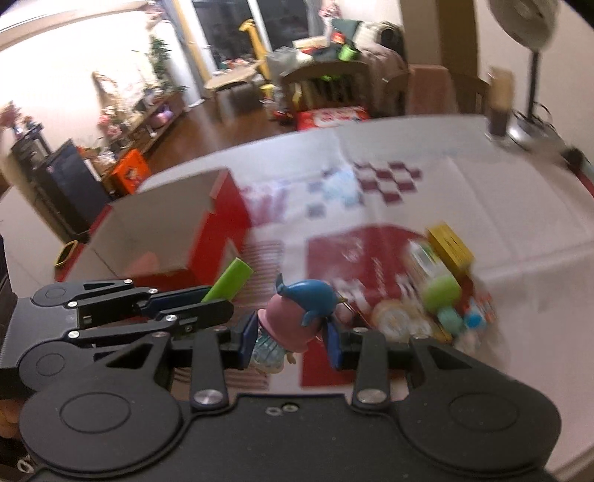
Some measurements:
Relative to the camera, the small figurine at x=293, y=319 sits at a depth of 0.129 m.
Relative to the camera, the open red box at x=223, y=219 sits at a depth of 0.374 m.
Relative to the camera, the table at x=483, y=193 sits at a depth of 0.377 m.
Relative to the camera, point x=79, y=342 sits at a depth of 0.121 m.
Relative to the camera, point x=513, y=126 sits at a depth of 0.458 m.
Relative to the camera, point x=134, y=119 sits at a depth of 2.887 m.
